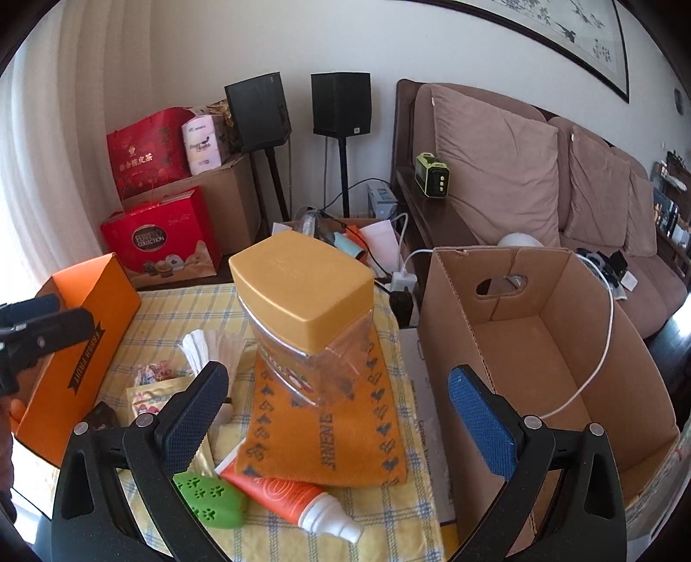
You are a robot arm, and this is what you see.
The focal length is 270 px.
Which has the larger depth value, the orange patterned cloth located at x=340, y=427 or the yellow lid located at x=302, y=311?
The orange patterned cloth

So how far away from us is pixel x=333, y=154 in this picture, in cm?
91.8 cm

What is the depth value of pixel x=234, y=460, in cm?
17.3 cm

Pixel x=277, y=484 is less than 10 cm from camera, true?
No

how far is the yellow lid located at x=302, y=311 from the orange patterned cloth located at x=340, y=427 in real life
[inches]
4.9 in

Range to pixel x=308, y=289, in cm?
14.3 cm

